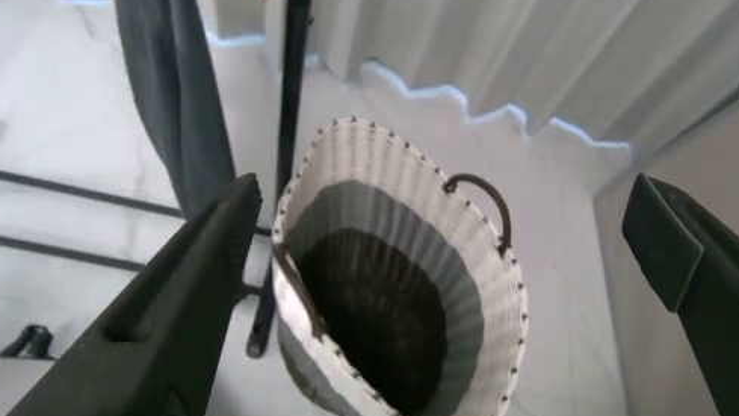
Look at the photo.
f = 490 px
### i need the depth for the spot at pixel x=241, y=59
137.5cm

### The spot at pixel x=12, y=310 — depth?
98.2cm

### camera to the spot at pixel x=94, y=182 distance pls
113.3cm

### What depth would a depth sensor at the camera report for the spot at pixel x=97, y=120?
120.8cm

